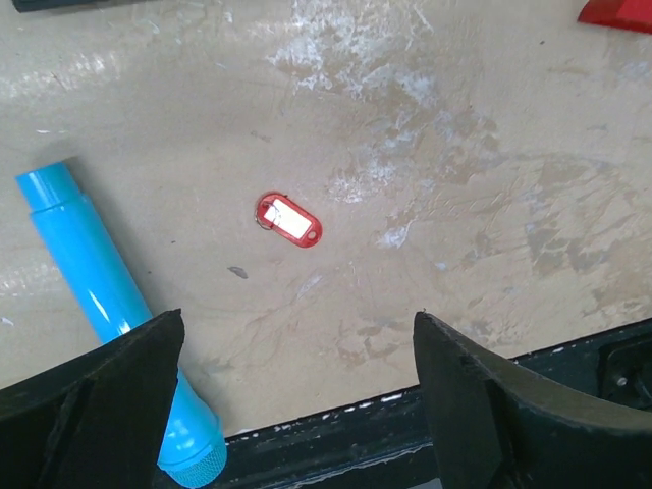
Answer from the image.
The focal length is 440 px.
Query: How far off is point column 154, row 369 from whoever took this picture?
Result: 12 cm.
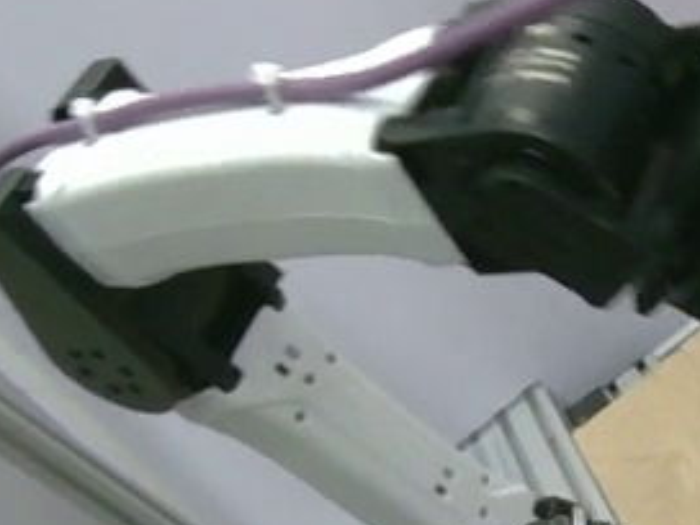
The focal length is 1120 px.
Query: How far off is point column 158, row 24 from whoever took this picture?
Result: 79 cm.
